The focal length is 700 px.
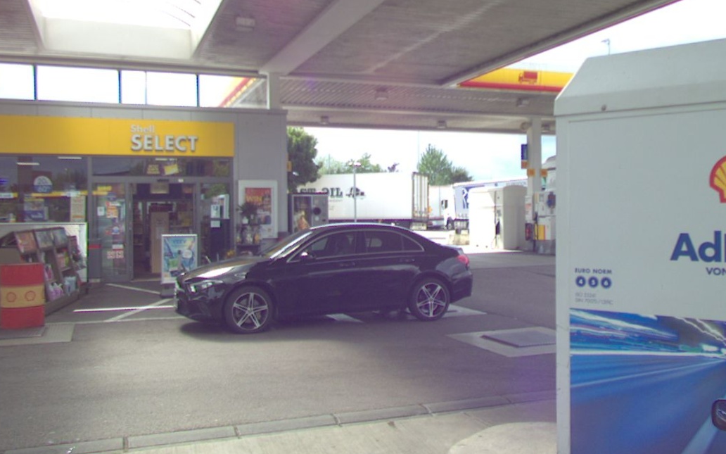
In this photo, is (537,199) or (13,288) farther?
(537,199)

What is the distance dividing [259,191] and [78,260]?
4629 mm

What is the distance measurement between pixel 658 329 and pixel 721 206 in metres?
6.83

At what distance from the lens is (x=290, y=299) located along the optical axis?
32.0ft

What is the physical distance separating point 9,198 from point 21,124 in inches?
334

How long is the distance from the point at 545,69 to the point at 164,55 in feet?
35.8

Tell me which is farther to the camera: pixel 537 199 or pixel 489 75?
pixel 537 199

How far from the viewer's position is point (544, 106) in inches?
934

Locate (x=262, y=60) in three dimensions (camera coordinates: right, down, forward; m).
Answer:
(-2.31, -3.71, 16.12)

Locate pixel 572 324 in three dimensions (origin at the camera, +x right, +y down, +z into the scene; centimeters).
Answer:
(301, 135, 1001)

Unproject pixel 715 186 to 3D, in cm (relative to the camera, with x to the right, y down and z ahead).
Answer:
(162, -18, 318)

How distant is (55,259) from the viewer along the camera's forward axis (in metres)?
12.3

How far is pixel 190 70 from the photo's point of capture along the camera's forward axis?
17.0 meters

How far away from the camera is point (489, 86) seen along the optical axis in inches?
772

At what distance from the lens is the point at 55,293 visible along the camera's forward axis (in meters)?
12.0

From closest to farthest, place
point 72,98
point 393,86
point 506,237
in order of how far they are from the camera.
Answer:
point 72,98
point 393,86
point 506,237

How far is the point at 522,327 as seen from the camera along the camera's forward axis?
9788 millimetres

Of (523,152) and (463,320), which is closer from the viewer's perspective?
(463,320)

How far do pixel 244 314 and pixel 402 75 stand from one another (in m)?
10.4

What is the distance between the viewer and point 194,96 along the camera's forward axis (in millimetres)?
16885

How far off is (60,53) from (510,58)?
9869 millimetres

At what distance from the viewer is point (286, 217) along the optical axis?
17.5 meters

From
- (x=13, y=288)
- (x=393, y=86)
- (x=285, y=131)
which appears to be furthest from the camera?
(x=393, y=86)
